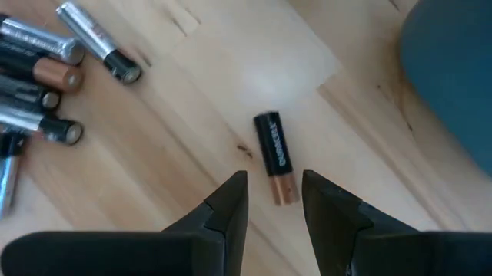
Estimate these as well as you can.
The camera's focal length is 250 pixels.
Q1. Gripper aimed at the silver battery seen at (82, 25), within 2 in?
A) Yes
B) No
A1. B) No

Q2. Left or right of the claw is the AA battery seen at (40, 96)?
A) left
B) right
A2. A) left

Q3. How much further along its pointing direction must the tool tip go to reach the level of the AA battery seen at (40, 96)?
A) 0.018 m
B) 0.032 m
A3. B) 0.032 m

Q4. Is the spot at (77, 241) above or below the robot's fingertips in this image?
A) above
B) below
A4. B) below

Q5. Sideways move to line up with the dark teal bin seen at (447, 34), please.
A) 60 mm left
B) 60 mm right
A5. B) 60 mm right

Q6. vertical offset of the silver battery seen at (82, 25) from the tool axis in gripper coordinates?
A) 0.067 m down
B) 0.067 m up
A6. B) 0.067 m up

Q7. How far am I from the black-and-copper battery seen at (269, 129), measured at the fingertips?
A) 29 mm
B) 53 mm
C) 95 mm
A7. A) 29 mm

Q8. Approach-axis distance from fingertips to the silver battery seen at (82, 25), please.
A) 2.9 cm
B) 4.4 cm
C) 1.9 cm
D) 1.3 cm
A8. B) 4.4 cm

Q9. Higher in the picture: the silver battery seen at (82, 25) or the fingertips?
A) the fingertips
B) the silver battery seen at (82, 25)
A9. B) the silver battery seen at (82, 25)

